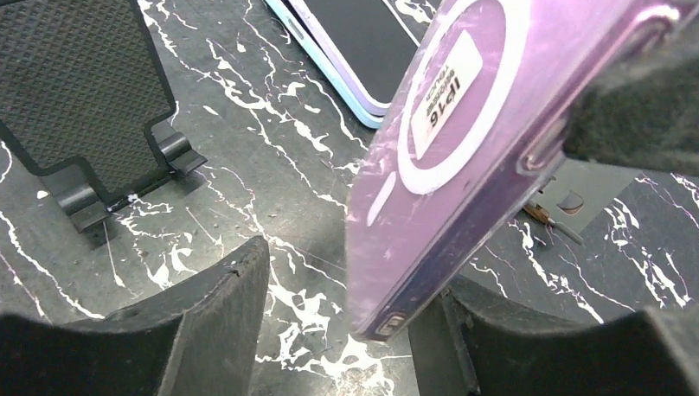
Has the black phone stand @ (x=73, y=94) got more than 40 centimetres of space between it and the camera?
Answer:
No.
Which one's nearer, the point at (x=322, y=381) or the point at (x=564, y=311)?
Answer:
The point at (x=322, y=381) is closer to the camera.
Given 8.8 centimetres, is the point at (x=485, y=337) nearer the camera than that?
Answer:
Yes.
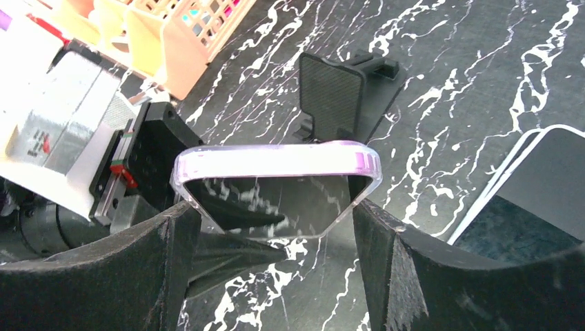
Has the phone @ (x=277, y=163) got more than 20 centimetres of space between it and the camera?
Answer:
No.
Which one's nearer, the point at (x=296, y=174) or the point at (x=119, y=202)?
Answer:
The point at (x=296, y=174) is closer to the camera.
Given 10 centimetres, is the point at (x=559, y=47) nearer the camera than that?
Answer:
No.
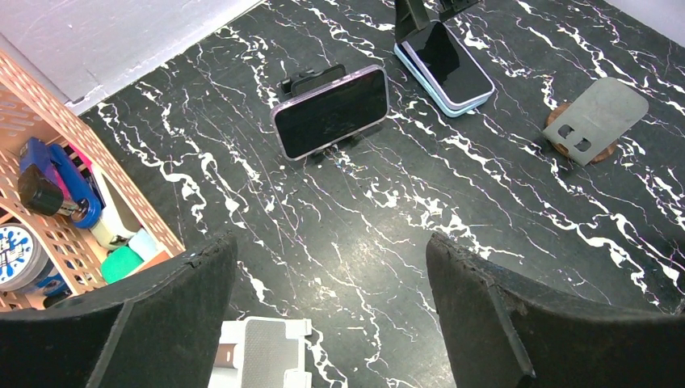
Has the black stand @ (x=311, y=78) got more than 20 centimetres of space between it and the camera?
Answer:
Yes.
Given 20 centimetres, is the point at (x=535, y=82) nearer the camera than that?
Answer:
No.
